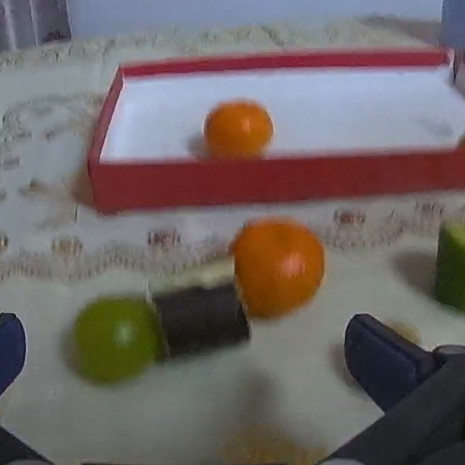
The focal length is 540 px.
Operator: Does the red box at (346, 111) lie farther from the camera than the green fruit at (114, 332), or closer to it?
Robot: Farther.
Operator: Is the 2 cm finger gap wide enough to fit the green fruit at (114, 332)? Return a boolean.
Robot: False
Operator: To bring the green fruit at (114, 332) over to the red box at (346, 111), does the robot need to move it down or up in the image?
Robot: Up.
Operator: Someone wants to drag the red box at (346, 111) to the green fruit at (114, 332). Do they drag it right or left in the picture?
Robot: Left.
